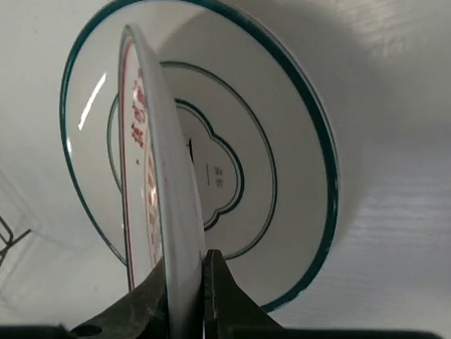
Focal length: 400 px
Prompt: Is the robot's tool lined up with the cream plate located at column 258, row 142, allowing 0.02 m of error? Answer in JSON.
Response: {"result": false}

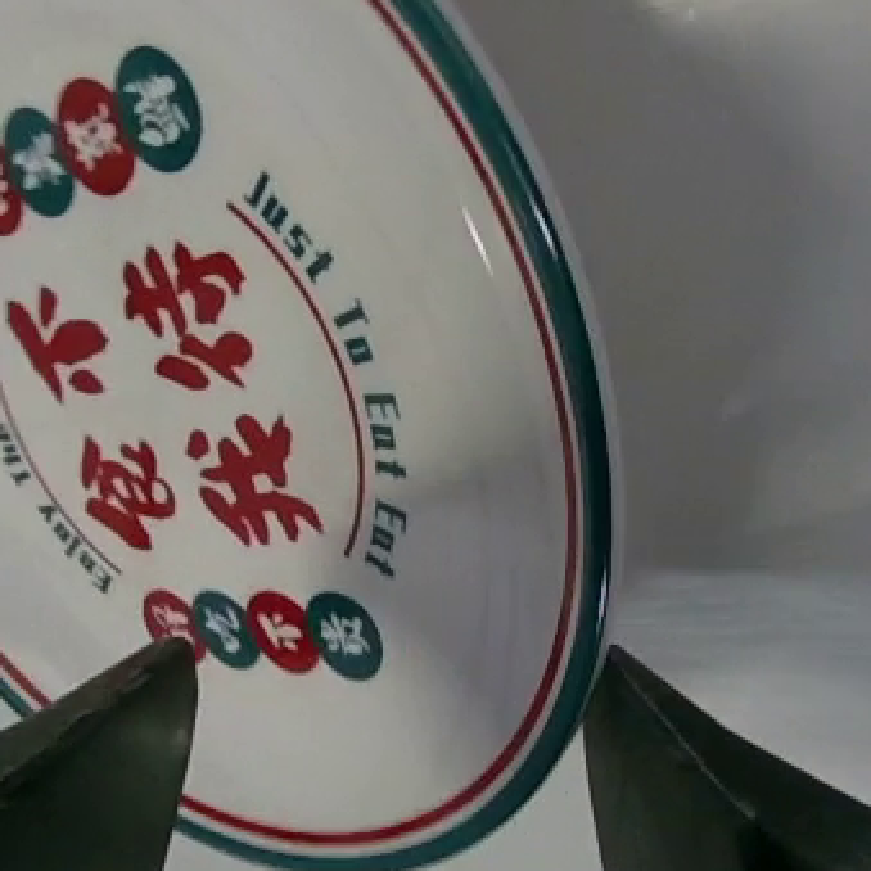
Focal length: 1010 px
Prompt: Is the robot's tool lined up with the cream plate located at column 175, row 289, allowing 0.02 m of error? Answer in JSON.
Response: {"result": false}

